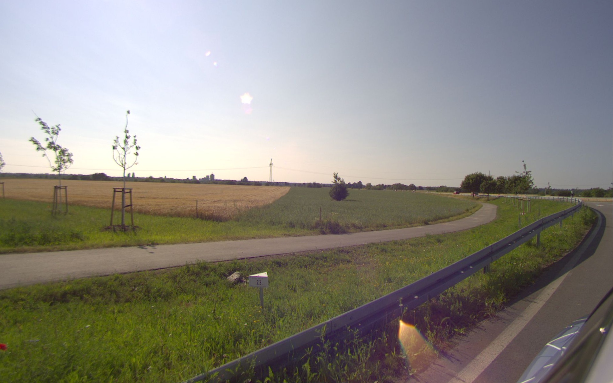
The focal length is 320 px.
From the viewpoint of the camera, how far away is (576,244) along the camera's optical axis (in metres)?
8.24

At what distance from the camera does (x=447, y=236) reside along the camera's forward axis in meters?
16.8

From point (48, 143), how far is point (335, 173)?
61960mm

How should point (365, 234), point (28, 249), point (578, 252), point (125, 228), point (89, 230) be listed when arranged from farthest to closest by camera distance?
1. point (365, 234)
2. point (125, 228)
3. point (89, 230)
4. point (28, 249)
5. point (578, 252)

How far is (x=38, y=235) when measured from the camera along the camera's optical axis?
9567 millimetres

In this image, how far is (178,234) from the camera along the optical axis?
12479 mm

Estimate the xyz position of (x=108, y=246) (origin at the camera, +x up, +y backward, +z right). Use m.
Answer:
(-1.70, -9.49, -5.80)

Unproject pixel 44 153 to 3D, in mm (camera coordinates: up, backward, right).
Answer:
(2062, -19866, -16154)

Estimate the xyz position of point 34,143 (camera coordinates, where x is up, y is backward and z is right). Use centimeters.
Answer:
(261, -1955, -1650)

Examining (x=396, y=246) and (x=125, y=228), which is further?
(x=125, y=228)

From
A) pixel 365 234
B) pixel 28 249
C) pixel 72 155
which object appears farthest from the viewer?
pixel 72 155

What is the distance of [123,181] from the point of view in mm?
13666

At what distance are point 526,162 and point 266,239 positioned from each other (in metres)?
37.4

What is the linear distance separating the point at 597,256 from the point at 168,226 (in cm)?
1518

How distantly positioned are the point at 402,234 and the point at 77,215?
60.2 ft

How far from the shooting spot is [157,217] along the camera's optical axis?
61.6 feet

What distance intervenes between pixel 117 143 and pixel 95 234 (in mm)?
4070

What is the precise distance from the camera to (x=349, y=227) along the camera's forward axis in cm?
1894

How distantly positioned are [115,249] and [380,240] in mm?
10139

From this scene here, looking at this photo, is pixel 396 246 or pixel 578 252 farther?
pixel 396 246

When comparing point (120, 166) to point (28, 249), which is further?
point (120, 166)

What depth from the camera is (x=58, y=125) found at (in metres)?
19.7

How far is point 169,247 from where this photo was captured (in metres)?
9.86
